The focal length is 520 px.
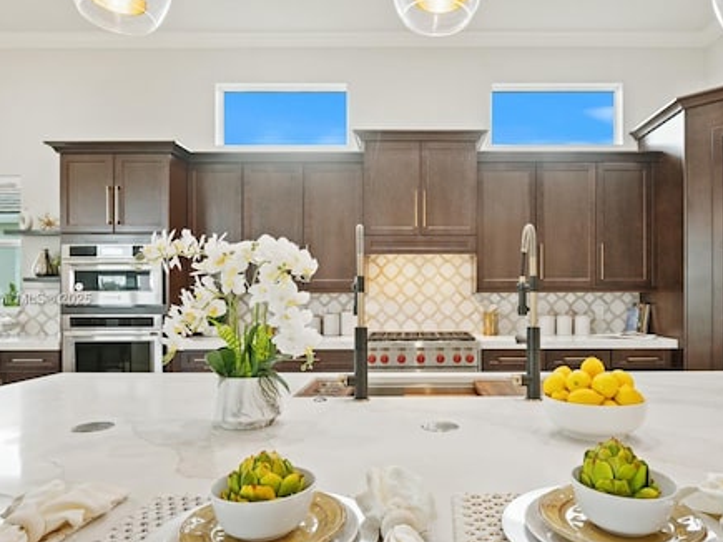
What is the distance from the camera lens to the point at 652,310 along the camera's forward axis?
3849 millimetres

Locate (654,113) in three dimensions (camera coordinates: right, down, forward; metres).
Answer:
(2.38, -1.27, 4.04)

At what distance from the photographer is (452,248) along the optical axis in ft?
12.7

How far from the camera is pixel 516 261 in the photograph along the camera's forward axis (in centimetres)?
391

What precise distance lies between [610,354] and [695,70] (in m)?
2.50

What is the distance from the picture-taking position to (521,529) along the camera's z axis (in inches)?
26.8

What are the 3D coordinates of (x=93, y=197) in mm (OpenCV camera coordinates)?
(-1899, -519, 3940)

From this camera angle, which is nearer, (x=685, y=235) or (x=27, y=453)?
(x=27, y=453)

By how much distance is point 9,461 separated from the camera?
3.60 feet

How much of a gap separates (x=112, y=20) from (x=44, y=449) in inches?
40.2

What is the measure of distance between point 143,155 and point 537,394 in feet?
11.0

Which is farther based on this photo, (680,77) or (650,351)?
(680,77)

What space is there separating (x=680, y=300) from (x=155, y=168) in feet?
12.6

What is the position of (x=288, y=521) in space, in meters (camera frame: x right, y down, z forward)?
(-0.09, 0.31, 0.64)

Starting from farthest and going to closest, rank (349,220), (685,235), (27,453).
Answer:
(349,220) → (685,235) → (27,453)

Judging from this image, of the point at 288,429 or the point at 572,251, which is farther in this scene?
the point at 572,251

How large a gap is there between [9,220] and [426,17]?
14.9 feet

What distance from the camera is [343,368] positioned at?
361 centimetres

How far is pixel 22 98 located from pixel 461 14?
449cm

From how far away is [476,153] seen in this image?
3.89m

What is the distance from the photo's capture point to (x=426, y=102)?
4292mm

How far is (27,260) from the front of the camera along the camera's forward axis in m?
4.49

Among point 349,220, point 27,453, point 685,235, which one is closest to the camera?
point 27,453
